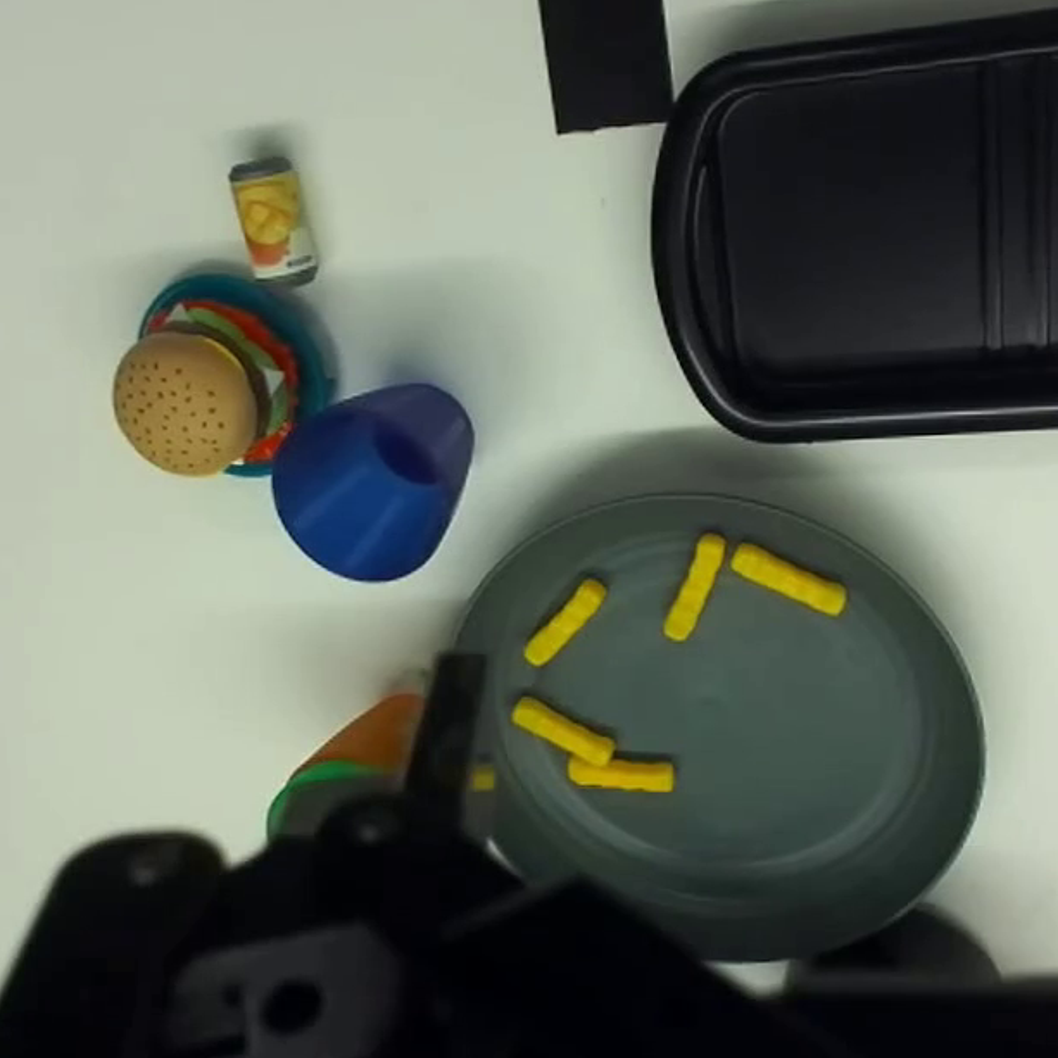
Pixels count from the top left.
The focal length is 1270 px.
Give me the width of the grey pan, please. About 23 cm, judging by the image.
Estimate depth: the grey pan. About 59 cm.
